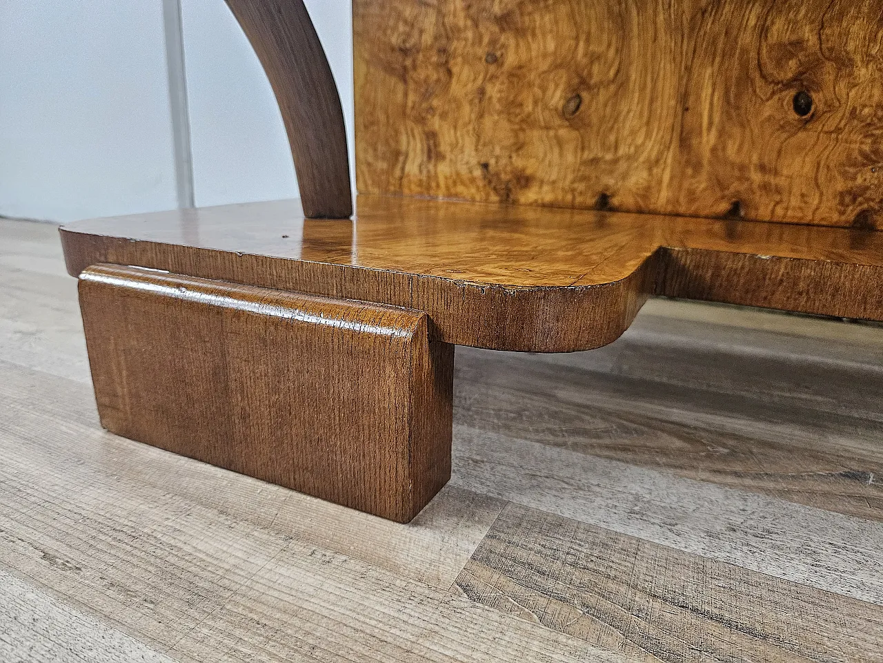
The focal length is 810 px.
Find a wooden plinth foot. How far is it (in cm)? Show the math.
Pixel: (273, 385)
Endpoints: (85, 326), (450, 440)
Span in pixels = sqrt((450 - 85)^2 + (440 - 326)^2) = 382 px
True span ≈ 22.0 cm
Distance from the camera = focal length * true span / span in pixels = 810 * 22.0 / 382 = 46.6 cm
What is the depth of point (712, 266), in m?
0.486
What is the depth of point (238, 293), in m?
0.465
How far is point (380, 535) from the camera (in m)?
0.442
